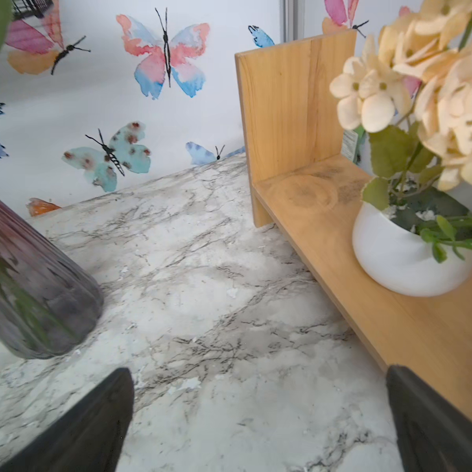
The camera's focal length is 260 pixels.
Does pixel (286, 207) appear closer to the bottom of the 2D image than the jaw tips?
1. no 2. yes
1
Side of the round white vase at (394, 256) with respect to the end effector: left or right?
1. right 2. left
1
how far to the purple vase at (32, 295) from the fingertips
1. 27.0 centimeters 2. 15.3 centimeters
1
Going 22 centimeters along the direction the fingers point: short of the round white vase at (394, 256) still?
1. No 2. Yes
1
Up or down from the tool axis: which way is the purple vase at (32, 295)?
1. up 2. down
2
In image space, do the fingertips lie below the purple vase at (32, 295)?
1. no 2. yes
2
